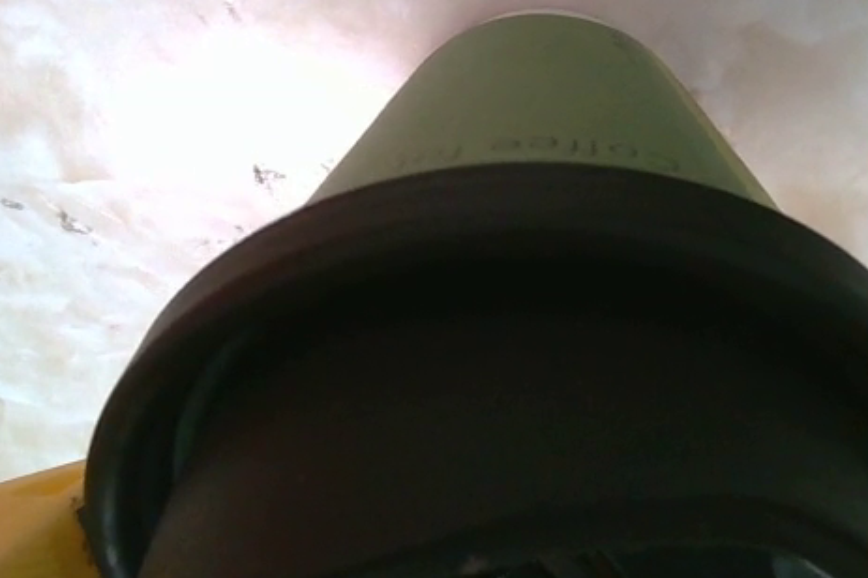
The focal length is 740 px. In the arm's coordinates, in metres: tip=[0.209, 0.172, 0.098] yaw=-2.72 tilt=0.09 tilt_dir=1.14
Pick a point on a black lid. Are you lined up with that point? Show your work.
Black lid: at (537, 293)
Spot straight below the gripper: (562, 168)
Error right in the image: about 0.001 m
Error up in the image: about 0.040 m, after correcting for the viewing angle (in raw pixels, the point is below the landing spot)
Image right, in the arm's axes = (cos(yaw), sin(yaw)) = (cos(-2.72), sin(-2.72)) = (-0.912, -0.409)
Image up, in the arm's axes = (-sin(yaw), cos(yaw)) = (0.409, -0.912)
Move = error right * image right + error up * image up = 0.001 * (-0.912, -0.409) + 0.040 * (0.409, -0.912) = (0.015, -0.037) m
Goal = tip + move = (0.209, 0.172) + (0.015, -0.037) = (0.224, 0.135) m
Length of the move = sqrt(0.015^2 + (-0.037)^2) = 0.040 m
Lined up (within 0.02 m)? 0.040 >= 0.02, so no
